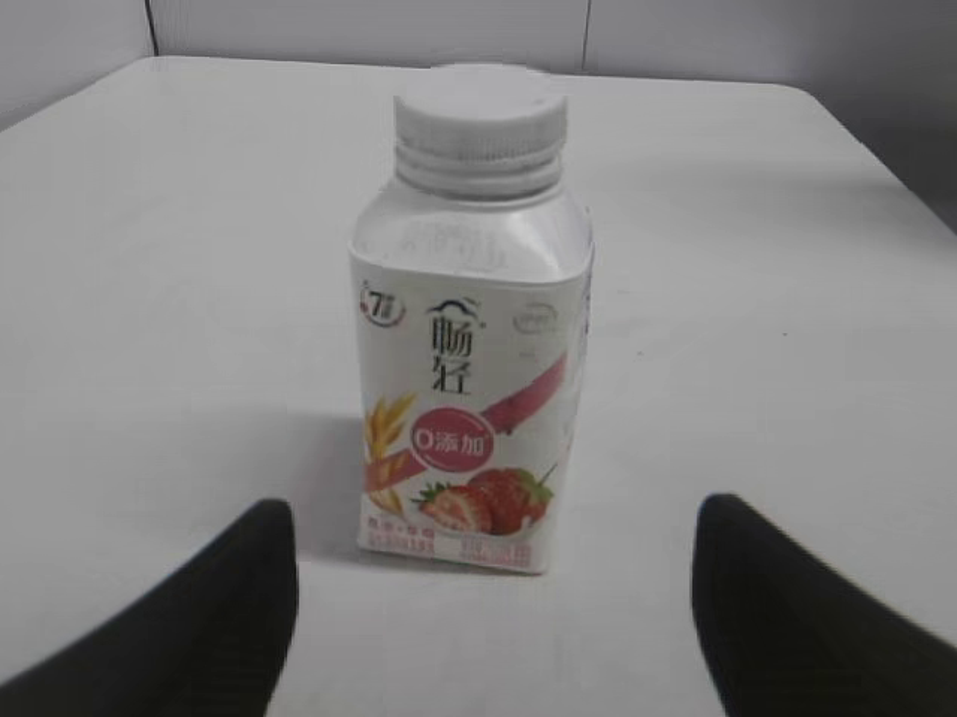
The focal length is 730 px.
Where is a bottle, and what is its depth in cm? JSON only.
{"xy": [473, 404], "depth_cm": 17.0}
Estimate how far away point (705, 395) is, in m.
0.273
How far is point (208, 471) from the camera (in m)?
0.230
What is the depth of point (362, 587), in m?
0.194
